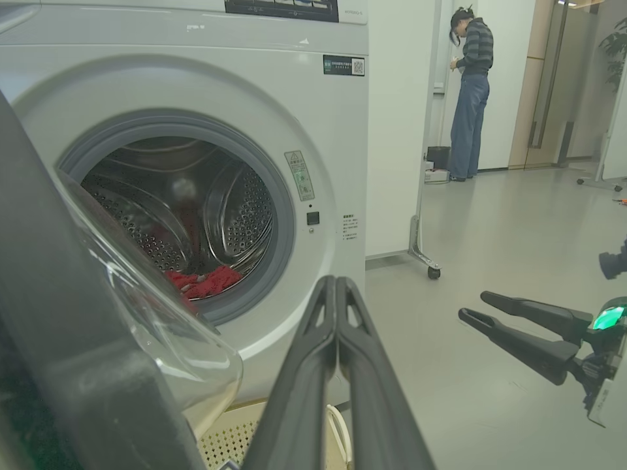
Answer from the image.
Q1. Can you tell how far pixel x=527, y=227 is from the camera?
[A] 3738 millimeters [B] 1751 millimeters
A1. [B]

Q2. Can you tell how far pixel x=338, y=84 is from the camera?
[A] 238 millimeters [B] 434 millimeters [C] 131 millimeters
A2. [B]

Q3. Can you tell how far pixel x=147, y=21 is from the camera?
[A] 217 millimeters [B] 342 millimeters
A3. [B]

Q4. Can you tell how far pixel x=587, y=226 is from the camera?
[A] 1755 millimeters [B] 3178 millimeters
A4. [A]

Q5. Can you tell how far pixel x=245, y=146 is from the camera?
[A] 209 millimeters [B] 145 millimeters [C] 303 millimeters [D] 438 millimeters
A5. [D]

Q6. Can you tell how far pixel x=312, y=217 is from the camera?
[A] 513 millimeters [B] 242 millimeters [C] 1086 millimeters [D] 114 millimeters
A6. [A]

